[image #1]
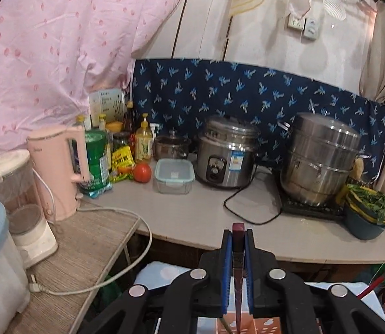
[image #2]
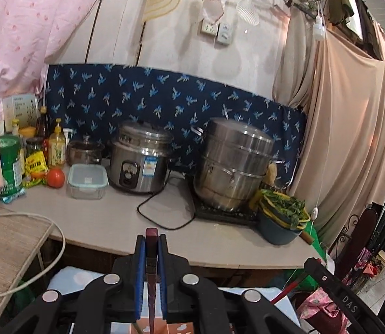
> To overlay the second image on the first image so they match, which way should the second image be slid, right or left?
right
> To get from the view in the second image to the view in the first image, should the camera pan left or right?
left
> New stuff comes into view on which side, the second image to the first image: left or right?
left
